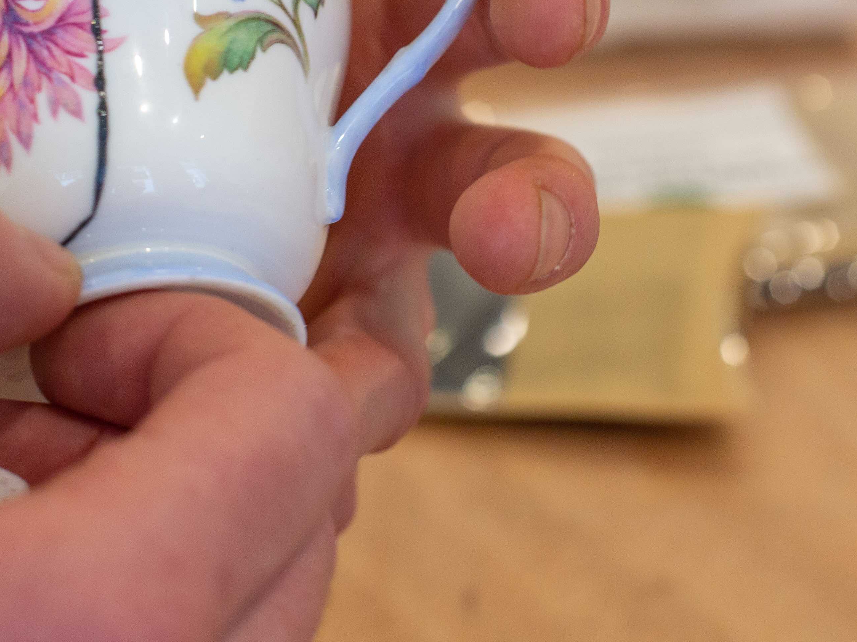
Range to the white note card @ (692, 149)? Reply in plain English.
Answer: 49.6 centimeters from the camera.
